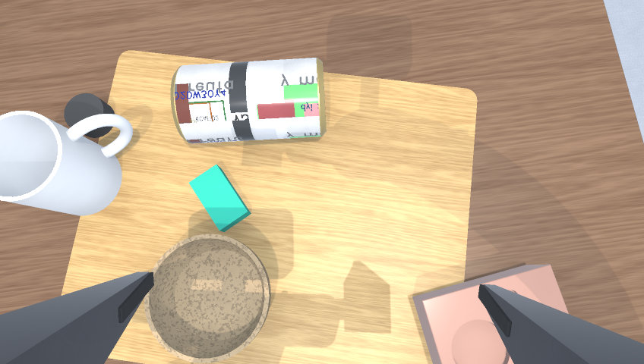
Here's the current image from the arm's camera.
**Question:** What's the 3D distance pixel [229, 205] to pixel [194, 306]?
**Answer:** 9 centimeters

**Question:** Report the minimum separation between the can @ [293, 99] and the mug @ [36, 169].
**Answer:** 4 centimeters

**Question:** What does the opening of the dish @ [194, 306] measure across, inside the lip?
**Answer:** 9 centimeters

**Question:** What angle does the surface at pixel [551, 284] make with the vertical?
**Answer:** 90°

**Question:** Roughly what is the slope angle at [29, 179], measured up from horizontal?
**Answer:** 90°

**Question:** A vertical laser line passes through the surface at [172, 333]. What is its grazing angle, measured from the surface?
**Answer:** 12°

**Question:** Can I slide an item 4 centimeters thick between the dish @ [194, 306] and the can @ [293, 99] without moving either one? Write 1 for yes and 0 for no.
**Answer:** 1

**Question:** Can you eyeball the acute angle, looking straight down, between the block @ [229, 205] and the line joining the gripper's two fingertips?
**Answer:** 53°

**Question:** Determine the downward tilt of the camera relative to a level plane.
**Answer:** 79°

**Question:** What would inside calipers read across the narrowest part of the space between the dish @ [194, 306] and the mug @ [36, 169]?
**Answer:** 8 centimeters

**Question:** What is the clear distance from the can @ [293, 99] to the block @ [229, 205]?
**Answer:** 2 centimeters

